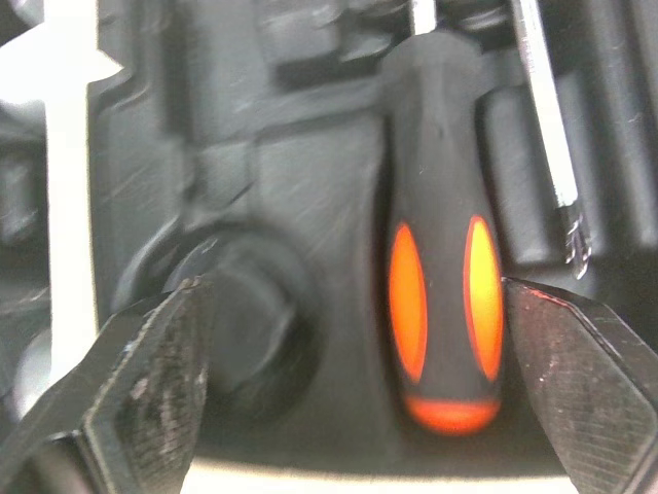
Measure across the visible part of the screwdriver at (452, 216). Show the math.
Real size ≈ 2.3 cm
Opposite edges: (391, 219), (491, 215)
Size in the image = √((491 - 391)² + (219 - 215)²) = 100 px
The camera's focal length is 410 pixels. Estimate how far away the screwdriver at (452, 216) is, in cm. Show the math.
Depth = focal length × real size / size in the image = 410 × 2.3 / 100 = 9.4 cm
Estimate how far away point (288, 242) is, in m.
0.109
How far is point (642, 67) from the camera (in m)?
0.093
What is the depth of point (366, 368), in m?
0.098
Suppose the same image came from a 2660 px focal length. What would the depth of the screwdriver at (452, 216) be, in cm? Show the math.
Depth = focal length × real size / size in the image = 2660 × 2.3 / 100 = 61.2 cm
